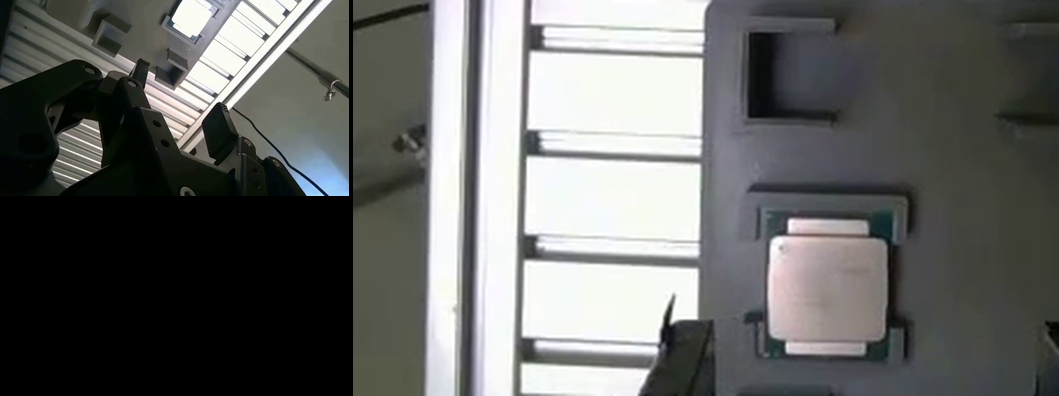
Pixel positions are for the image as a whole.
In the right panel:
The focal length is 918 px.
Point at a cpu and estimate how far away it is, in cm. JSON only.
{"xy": [828, 288], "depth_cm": 32.2}
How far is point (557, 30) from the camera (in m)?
0.34
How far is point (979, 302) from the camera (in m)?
0.34
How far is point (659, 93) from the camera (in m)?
0.34
